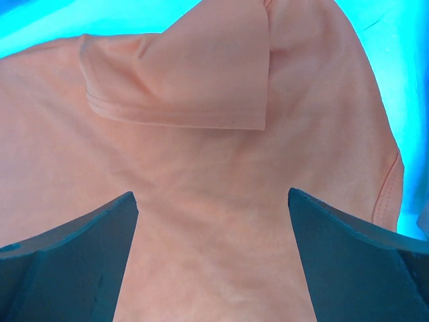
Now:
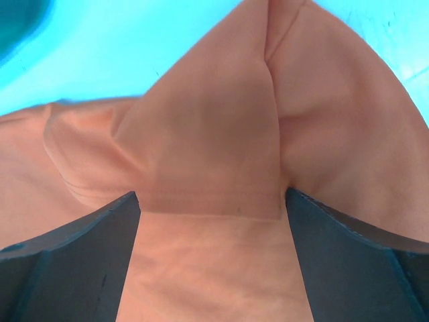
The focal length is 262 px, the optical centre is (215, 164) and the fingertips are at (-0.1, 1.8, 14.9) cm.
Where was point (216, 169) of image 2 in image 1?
[219, 92]
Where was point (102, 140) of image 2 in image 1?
[129, 64]
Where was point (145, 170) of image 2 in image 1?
[161, 91]
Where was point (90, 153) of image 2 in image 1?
[117, 74]
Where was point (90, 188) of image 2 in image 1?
[113, 102]
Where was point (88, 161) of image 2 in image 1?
[114, 80]
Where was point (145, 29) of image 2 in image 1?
out of view
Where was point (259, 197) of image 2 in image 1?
[250, 111]
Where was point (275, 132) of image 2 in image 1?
[266, 62]
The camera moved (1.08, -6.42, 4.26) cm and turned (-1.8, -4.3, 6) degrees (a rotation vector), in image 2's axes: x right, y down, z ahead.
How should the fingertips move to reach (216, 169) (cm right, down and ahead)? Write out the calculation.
In image 1: (219, 92)
Lens distortion: small
With the camera's turn undone = (219, 92) rotated by (1.8, 4.3, -6) degrees = (231, 82)
Parallax in y = 82 - 169 = -87 px
Pixels from centre = 82 - 164 = -82 px
Depth = (focal length * move down - pixels from centre * move ahead) / parallax = (262 * (-6.42) - (-82) * 4.26) / (-87) = (-1682.04 - (-349.32)) / (-87) = -1332.72 / (-87) = 15.3 cm
Right of the camera = (x - centre x) * depth / focal length = (216 - 215) * 15.3 / 262 = 0.1 cm
Down from the camera = (y - centre y) * depth / focal length = (169 - 164) * 15.3 / 262 = 0.3 cm
Offset = (right, down, depth) - fingertips = (0.1, 0.3, 15.3) - (-0.1, 1.8, 14.9) = (0.2, -1.5, 0.4) cm
Between the fingers? maybe
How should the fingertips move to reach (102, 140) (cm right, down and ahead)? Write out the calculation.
In image 1: (129, 64)
Lens distortion: small
With the camera's turn undone = (129, 64) rotated by (1.8, 4.3, -6) degrees = (139, 65)
Parallax in y = 65 - 140 = -75 px
Pixels from centre = 65 - 164 = -99 px
Depth = (focal length * move down - pixels from centre * move ahead) / parallax = (262 * (-6.42) - (-99) * 4.26) / (-75) = (-1682.04 - (-421.74)) / (-75) = -1260.3 / (-75) = 16.8 cm
Right of the camera = (x - centre x) * depth / focal length = (102 - 215) * 16.8 / 262 = -7.2 cm
Down from the camera = (y - centre y) * depth / focal length = (140 - 164) * 16.8 / 262 = -1.5 cm
Offset = (right, down, depth) - fingertips = (-7.2, -1.5, 16.8) - (-0.1, 1.8, 14.9) = (-7.1, -3.3, 1.9) cm
Between the fingers? no
